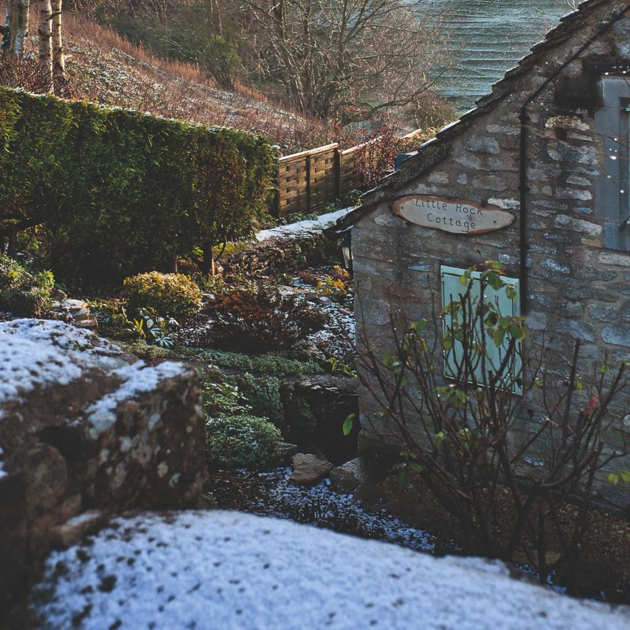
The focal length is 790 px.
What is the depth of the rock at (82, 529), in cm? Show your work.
Edge pixels: (52, 541), (105, 514)
Actual size ~ 16.4 cm
Apparent size = sqrt((105 - 52)**2 + (541 - 514)**2) = 59 px
Distance = focal length * actual size / apparent size = 790 * 16.4 / 59 = 219.6 cm
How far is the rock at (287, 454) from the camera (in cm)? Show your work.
Edge pixels: (285, 442), (285, 464)
Actual size ~ 21.4 cm
Apparent size = 464 - 442 = 22 px
Distance = focal length * actual size / apparent size = 790 * 21.4 / 22 = 768.5 cm
